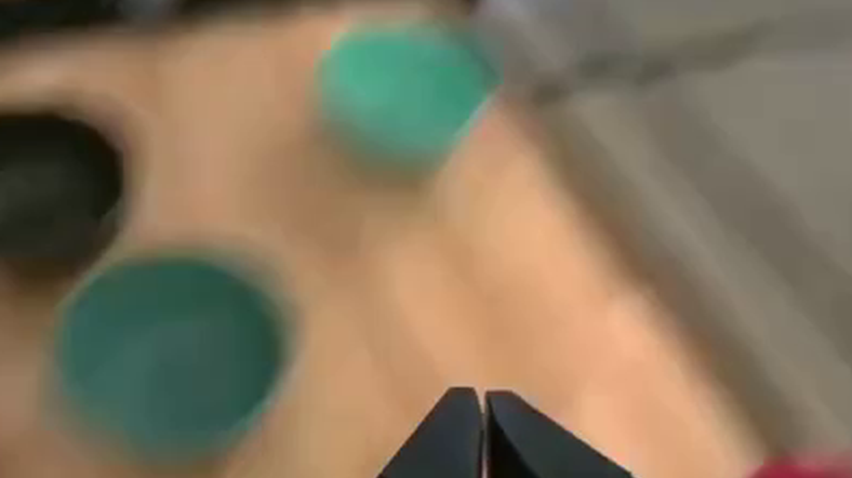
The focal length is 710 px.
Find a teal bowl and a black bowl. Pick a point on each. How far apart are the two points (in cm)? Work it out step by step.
Teal bowl: at (171, 325), depth ≈ 49.6 cm
Black bowl: at (24, 184), depth ≈ 53.8 cm
Offset in the image plane ≈ 16.7 cm
Depth offset = 53.8 − 49.6 = 4.2 cm
Distance = √(offset in the image plane² + depth offset²) = √(16.7² + 4.2²) = 17.2 cm
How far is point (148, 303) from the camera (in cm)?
49.0
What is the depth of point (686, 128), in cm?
213.3
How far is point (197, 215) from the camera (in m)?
0.576
